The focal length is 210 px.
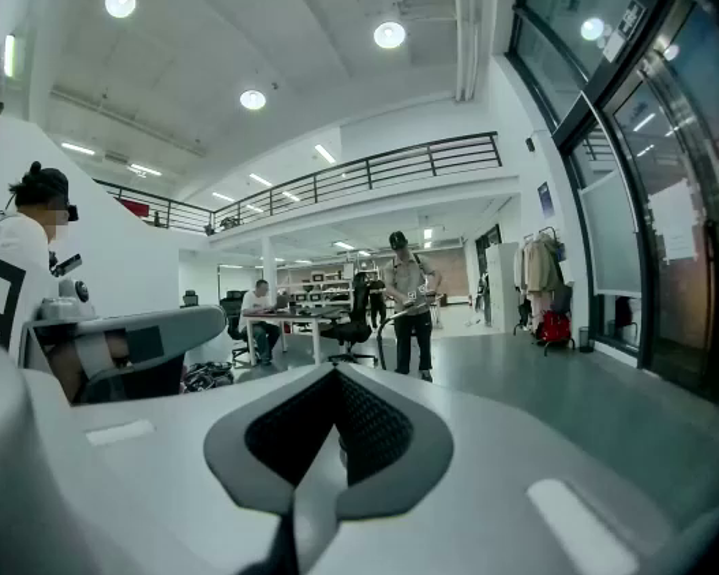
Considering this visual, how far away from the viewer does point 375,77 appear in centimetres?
300.1

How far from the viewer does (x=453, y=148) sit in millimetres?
2942

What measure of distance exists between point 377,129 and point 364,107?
54.0cm

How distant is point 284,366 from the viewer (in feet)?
8.238

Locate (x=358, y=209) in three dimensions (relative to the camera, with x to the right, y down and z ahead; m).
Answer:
(-0.012, -1.384, 3.486)

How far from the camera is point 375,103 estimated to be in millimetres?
3167

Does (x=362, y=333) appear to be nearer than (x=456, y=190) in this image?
Yes

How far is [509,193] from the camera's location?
2.625 m

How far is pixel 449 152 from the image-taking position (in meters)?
2.996

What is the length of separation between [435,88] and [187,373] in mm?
5958

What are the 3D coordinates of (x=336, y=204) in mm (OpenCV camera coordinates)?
(-412, -1521, 3529)

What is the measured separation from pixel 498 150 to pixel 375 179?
7.507 ft

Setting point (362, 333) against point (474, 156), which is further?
point (474, 156)

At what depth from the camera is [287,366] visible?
250.9 centimetres

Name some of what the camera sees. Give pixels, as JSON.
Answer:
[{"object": "person", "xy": [404, 298]}]

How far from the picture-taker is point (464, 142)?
9.441ft

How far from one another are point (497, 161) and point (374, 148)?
2257 millimetres

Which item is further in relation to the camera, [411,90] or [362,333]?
[411,90]
